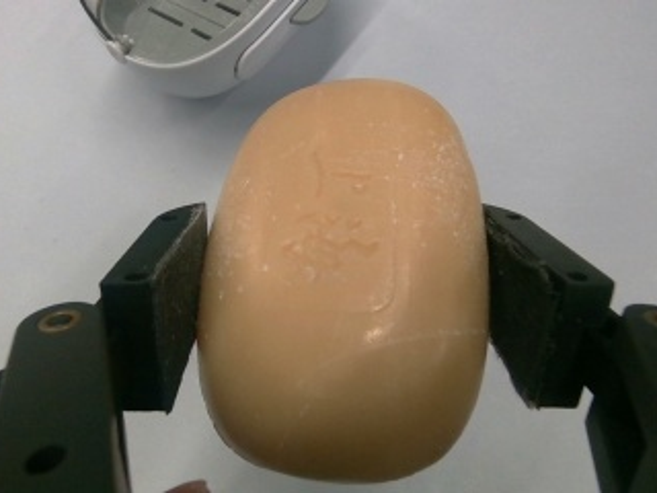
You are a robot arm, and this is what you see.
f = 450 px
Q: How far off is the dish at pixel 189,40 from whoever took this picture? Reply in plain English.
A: In camera coordinates, the dish at pixel 189,40 has a depth of 0.184 metres.
